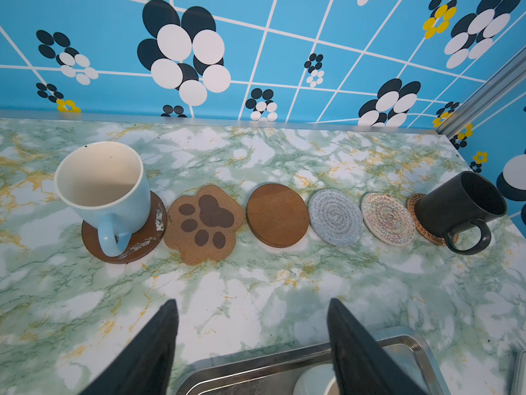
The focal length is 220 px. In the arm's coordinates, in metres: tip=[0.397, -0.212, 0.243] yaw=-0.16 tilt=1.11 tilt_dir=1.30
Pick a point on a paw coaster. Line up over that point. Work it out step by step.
Paw coaster: at (202, 226)
Going straight down, the gripper lands at: (209, 340)
Gap right in the picture ≈ -0.026 m
Gap up in the picture ≈ 0.143 m
Picture right, in the arm's axes = (cos(yaw), sin(yaw)) = (cos(-0.16), sin(-0.16)) = (0.987, -0.159)
Picture up, in the arm's axes = (-sin(yaw), cos(yaw)) = (0.159, 0.987)
Move = gap right · picture right + gap up · picture up = -0.026 · (0.987, -0.159) + 0.143 · (0.159, 0.987) = (-0.003, 0.145) m
New position = tip + move = (0.397, -0.212) + (-0.003, 0.145) = (0.394, -0.067) m
Length of the move = √((-0.003)² + 0.145²) = 0.145 m
Lined up to begin with (within 0.02 m)? 0.145 ≥ 0.02, so no
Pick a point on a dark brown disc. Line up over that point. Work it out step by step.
Dark brown disc: at (141, 245)
Going straight down, the gripper lands at: (209, 340)
Gap right in the picture ≈ -0.108 m
Gap up in the picture ≈ 0.106 m
Picture right, in the arm's axes = (cos(yaw), sin(yaw)) = (cos(-0.16), sin(-0.16)) = (0.987, -0.159)
Picture up, in the arm's axes = (-sin(yaw), cos(yaw)) = (0.159, 0.987)
Move = gap right · picture right + gap up · picture up = -0.108 · (0.987, -0.159) + 0.106 · (0.159, 0.987) = (-0.090, 0.122) m
New position = tip + move = (0.397, -0.212) + (-0.090, 0.122) = (0.307, -0.090) m
Length of the move = √((-0.090)² + 0.122²) = 0.152 m
Lined up to begin with (within 0.02 m)? 0.152 ≥ 0.02, so no
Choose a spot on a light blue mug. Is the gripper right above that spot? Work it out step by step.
Light blue mug: at (104, 180)
Going straight down, the gripper lands at: (209, 340)
Gap right in the picture ≈ -0.159 m
Gap up in the picture ≈ 0.161 m
Picture right, in the arm's axes = (cos(yaw), sin(yaw)) = (cos(-0.16), sin(-0.16)) = (0.987, -0.159)
Picture up, in the arm's axes = (-sin(yaw), cos(yaw)) = (0.159, 0.987)
Move = gap right · picture right + gap up · picture up = -0.159 · (0.987, -0.159) + 0.161 · (0.159, 0.987) = (-0.131, 0.184) m
New position = tip + move = (0.397, -0.212) + (-0.131, 0.184) = (0.266, -0.028) m
Length of the move = √((-0.131)² + 0.184²) = 0.226 m
Lined up (within 0.02 m)? 0.226 ≥ 0.02, so no
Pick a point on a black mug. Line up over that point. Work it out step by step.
Black mug: at (458, 205)
Going straight down, the gripper lands at: (209, 340)
Gap right in the picture ≈ 0.388 m
Gap up in the picture ≈ 0.174 m
Picture right, in the arm's axes = (cos(yaw), sin(yaw)) = (cos(-0.16), sin(-0.16)) = (0.987, -0.159)
Picture up, in the arm's axes = (-sin(yaw), cos(yaw)) = (0.159, 0.987)
Move = gap right · picture right + gap up · picture up = 0.388 · (0.987, -0.159) + 0.174 · (0.159, 0.987) = (0.411, 0.110) m
New position = tip + move = (0.397, -0.212) + (0.411, 0.110) = (0.808, -0.102) m
Length of the move = √(0.411² + 0.110²) = 0.425 m
Lined up to begin with (within 0.02 m)? 0.425 ≥ 0.02, so no
